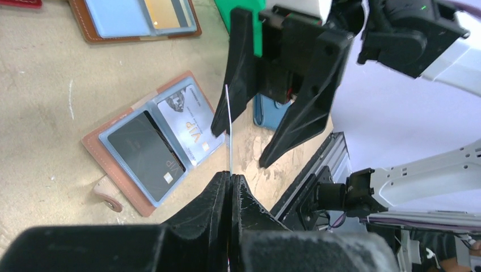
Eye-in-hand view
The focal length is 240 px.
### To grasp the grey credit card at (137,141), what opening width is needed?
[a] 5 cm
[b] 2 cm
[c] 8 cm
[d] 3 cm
[a] 5 cm

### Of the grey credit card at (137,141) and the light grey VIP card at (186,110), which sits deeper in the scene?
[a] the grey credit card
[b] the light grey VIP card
[b] the light grey VIP card

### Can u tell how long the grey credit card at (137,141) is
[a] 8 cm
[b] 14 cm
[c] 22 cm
[a] 8 cm

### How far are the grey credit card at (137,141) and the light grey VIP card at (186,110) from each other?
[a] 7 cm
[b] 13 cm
[a] 7 cm

